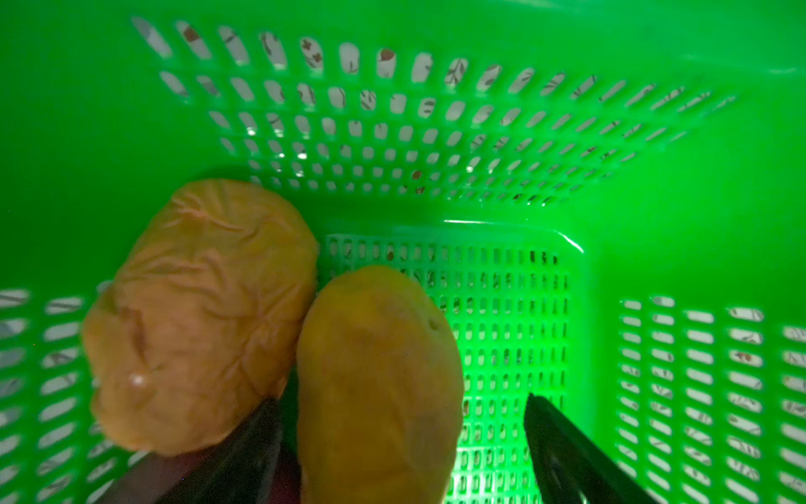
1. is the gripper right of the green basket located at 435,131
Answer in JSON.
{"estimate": false}
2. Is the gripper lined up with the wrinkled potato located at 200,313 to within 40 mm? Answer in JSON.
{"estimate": false}
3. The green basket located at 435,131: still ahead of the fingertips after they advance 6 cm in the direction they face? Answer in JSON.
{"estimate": false}
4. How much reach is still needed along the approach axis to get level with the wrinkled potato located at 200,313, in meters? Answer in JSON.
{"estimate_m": 0.01}
